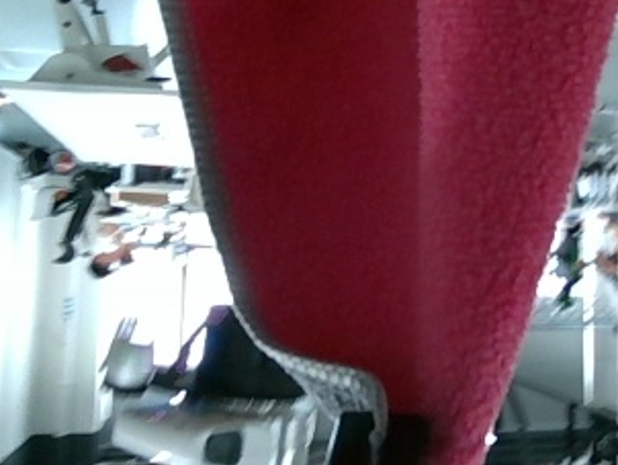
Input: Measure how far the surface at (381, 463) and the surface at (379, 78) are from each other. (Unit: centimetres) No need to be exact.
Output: ~9 centimetres.
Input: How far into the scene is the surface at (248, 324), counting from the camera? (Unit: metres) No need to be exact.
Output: ~0.18 metres.
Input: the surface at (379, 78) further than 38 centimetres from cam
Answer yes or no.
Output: No.
